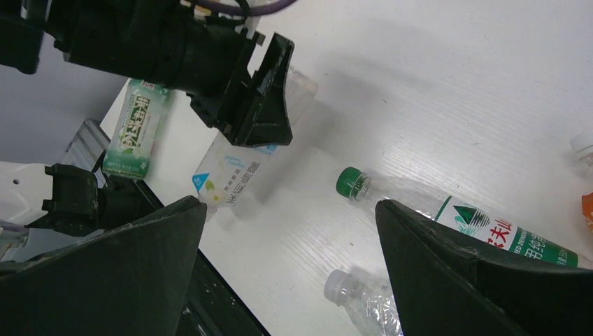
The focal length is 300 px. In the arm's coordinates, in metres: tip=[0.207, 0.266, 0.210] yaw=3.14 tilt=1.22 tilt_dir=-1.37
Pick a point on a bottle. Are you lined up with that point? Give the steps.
Bottle: at (369, 188)
Spot straight below the gripper: (382, 232)
Offset right in the image ≈ -0.010 m
Offset up in the image ≈ 0.049 m
Image right, in the arm's axes = (cos(yaw), sin(yaw)) = (cos(3.14), sin(3.14)) = (-1.000, 0.002)
Image up, in the arm's axes = (-sin(yaw), cos(yaw)) = (-0.002, -1.000)
Move = offset right × image right + offset up × image up = -0.010 × (-1.000, 0.002) + 0.049 × (-0.002, -1.000) = (0.010, -0.049) m
Target = tip + move = (0.207, 0.266) + (0.010, -0.049) = (0.217, 0.217) m
Length of the move = √(0.010² + (-0.049)²) = 0.050 m
Lined up (within 0.02 m)? 0.050 ≥ 0.02, so no
